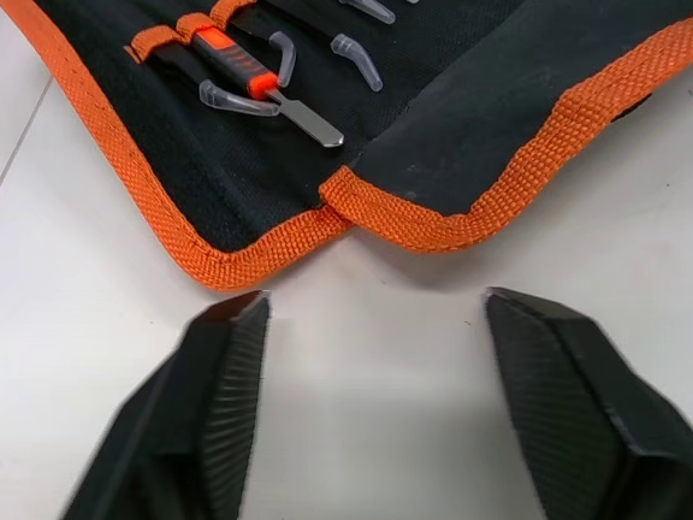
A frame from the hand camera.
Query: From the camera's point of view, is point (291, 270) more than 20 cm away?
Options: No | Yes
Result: No
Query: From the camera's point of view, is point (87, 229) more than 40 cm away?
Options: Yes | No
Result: No
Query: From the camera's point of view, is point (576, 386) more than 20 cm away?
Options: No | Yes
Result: No
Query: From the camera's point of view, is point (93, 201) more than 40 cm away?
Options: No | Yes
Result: No
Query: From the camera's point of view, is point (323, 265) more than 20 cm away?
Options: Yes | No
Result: No
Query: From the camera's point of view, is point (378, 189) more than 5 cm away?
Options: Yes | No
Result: Yes
